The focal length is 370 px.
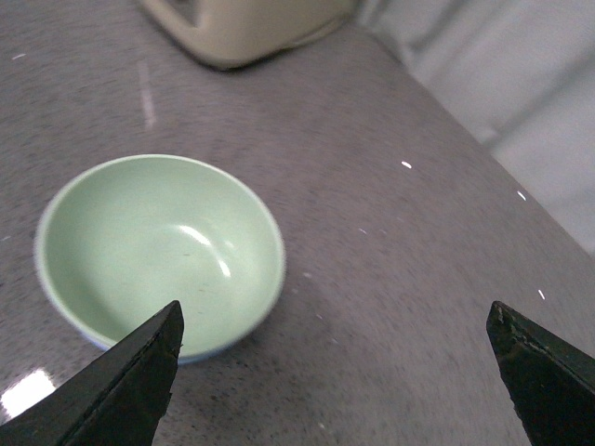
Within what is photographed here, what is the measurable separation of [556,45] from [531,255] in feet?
0.713

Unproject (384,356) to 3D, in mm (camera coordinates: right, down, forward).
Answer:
(66, 98, 282)

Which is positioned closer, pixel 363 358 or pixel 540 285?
pixel 363 358

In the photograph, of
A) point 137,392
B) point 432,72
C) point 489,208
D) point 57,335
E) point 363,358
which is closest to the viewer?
point 137,392

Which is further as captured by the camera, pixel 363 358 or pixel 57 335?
pixel 363 358

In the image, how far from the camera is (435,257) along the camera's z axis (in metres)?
0.342

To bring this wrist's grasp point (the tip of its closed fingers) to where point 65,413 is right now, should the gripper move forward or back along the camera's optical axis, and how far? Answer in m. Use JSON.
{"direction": "back", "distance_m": 0.038}

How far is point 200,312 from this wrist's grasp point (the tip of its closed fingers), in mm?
182

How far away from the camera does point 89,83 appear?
359 mm

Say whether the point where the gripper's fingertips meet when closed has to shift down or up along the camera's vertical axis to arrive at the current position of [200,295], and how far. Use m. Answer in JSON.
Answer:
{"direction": "down", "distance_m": 0.027}

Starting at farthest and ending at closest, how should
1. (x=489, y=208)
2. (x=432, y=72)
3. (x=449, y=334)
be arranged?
(x=432, y=72) > (x=489, y=208) > (x=449, y=334)

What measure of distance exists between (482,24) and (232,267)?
0.373 metres

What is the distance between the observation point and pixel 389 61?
0.507 m

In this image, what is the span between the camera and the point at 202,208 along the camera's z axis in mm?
278

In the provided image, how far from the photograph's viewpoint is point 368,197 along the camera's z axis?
368 mm

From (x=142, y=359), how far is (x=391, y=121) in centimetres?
42.1

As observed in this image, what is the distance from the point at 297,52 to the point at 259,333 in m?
0.371

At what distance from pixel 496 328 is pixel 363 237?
0.245 m

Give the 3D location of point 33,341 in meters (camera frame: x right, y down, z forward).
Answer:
(-0.166, 0.072, 0.231)

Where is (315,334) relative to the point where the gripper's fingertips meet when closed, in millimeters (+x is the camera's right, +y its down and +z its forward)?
(6, 59, 182)

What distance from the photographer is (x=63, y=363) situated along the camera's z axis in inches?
8.90

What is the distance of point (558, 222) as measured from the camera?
0.398 meters

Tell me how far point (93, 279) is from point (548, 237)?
421mm

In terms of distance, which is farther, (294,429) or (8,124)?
(8,124)

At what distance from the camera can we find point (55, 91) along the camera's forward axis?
34.3 cm

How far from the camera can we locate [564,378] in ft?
0.244

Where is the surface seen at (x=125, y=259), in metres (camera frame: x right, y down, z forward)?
(-0.122, 0.023, 0.260)
